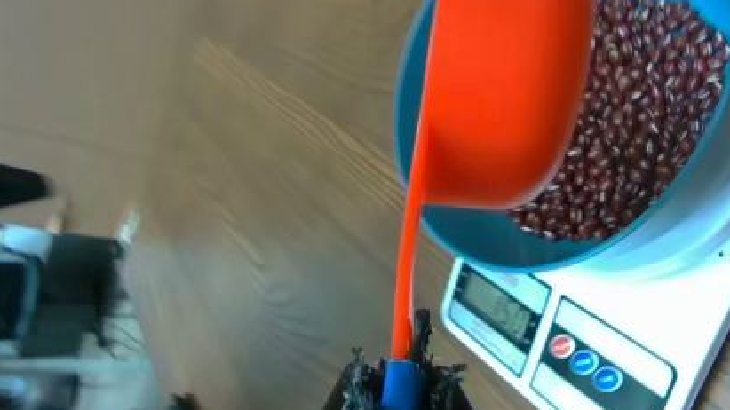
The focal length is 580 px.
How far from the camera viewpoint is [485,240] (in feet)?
0.844

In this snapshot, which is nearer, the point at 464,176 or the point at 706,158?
the point at 464,176

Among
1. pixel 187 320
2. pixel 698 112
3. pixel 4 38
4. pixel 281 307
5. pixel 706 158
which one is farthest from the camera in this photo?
pixel 4 38

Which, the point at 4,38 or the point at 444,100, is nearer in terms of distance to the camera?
the point at 444,100

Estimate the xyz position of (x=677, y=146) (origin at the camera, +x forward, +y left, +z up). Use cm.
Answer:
(22.7, -13.0, 2.4)

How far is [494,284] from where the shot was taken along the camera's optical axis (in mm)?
327

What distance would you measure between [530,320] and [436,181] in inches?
8.07

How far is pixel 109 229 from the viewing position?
1.024 metres

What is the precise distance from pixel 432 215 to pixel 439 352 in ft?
0.495

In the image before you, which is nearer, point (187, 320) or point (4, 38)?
point (187, 320)

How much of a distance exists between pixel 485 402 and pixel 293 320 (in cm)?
23.7

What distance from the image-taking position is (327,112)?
55.2cm

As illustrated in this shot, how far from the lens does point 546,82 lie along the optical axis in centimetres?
11.4

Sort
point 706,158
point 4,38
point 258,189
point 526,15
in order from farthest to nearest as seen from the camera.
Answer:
point 4,38 → point 258,189 → point 706,158 → point 526,15

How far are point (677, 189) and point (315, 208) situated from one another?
39.7cm

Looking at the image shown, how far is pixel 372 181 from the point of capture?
18.75 inches

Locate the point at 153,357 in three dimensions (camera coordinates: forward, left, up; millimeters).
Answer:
(819, 285, -207)

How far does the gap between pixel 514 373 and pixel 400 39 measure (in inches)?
11.37

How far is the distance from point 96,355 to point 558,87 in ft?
10.862

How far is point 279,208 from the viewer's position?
59.9 centimetres

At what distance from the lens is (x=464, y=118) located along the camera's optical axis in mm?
116

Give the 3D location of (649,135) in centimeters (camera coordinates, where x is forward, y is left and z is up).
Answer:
(23.3, -12.0, 2.9)

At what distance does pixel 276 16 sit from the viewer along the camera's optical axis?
690mm
